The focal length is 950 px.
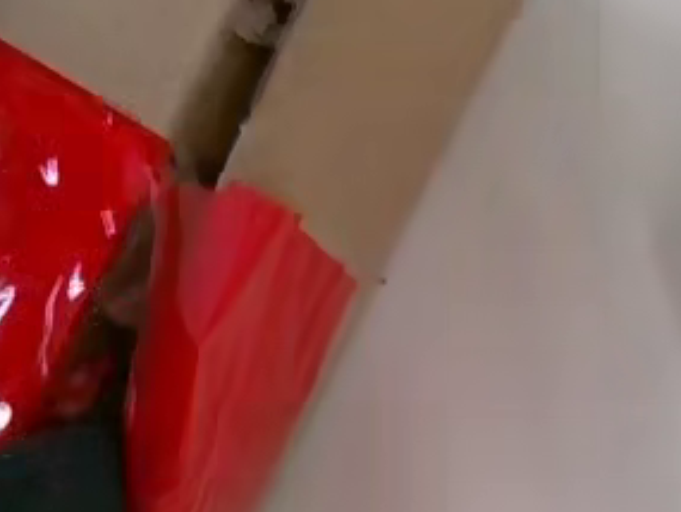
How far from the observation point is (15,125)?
0.095m

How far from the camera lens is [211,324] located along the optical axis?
0.293 ft

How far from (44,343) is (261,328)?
2.2cm

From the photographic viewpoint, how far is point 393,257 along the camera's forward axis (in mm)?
139

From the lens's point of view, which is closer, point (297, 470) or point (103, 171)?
point (103, 171)

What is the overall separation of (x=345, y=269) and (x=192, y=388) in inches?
1.48

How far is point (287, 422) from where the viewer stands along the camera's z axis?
4.58 inches

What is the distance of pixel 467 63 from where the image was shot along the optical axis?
0.427 ft

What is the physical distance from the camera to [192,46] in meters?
0.093

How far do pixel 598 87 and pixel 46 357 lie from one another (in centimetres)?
8.5

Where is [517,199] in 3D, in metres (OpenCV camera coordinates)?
(0.025, -0.008, 0.134)

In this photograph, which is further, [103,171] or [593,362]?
[593,362]

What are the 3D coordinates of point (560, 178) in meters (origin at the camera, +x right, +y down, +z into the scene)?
(0.031, -0.011, 0.133)

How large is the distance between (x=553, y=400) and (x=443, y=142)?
4.0cm

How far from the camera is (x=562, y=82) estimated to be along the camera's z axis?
0.444 ft

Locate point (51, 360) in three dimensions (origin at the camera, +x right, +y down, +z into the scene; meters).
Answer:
(-0.025, 0.009, 0.086)

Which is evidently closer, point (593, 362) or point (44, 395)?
point (44, 395)

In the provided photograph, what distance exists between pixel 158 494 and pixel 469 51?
73 millimetres

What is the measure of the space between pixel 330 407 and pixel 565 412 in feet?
0.113

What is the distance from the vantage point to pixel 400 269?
0.139 meters

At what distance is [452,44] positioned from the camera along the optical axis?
12.3 centimetres
